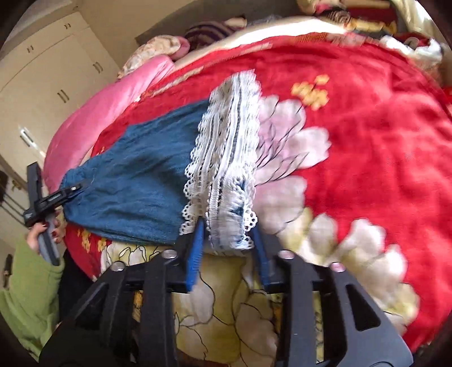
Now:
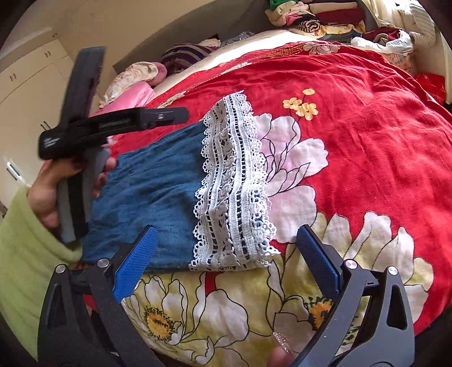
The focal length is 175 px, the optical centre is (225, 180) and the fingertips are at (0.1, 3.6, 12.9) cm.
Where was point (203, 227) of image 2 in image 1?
[194, 208]
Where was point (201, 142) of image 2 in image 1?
[202, 117]
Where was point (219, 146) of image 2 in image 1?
[216, 122]
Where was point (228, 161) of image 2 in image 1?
[221, 137]
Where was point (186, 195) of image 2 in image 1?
[179, 171]
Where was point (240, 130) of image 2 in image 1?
[241, 109]
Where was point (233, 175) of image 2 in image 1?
[222, 154]
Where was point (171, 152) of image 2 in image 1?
[175, 125]
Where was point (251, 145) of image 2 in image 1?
[248, 124]
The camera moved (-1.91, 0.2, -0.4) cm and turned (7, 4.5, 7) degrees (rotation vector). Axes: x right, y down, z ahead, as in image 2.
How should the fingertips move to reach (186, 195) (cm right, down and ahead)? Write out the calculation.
Match in image 1: (179, 171)
Lens distortion: small
With the camera's turn undone = (179, 171) rotated by (-7, -4.5, -7) degrees = (164, 199)
Parallax in x = 164 - 186 = -22 px
Pixels from centre = 164 - 225 = -61 px
Depth = (focal length * move right - pixels from centre * move ahead) / parallax = (175 * (-1.91) - (-61) * (-0.4)) / (-22) = (-334.25 - 24.4) / (-22) = -358.65 / (-22) = 16.3 cm
Right of the camera ~ -3.8 cm
Down from the camera ~ 1.4 cm
Offset = (right, down, depth) - fingertips = (-3.8, 1.4, 16.3) - (0.1, 3.6, 12.9) = (-3.9, -2.2, 3.4) cm
If I closed now, would that point be between the fingertips? no
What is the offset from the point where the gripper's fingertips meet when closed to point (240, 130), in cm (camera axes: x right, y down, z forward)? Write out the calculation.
Match in image 1: (241, 109)
Lens distortion: small
With the camera's turn undone = (241, 109) rotated by (-7, -4.5, -7) degrees = (220, 132)
Parallax in x = 220 - 240 = -20 px
Pixels from centre = 220 - 225 = -5 px
Depth = (focal length * move right - pixels from centre * move ahead) / parallax = (175 * (-1.91) - (-5) * (-0.4)) / (-20) = (-334.25 - 2) / (-20) = -336.25 / (-20) = 16.8 cm
Right of the camera = (x - centre x) * depth / focal length = (240 - 225) * 16.8 / 175 = 1.4 cm
Down from the camera = (y - centre y) * depth / focal length = (130 - 180) * 16.8 / 175 = -4.8 cm
Offset = (right, down, depth) - fingertips = (1.4, -4.8, 16.8) - (0.1, 3.6, 12.9) = (1.3, -8.4, 3.9) cm
If I closed now, would that point be between the fingertips? no
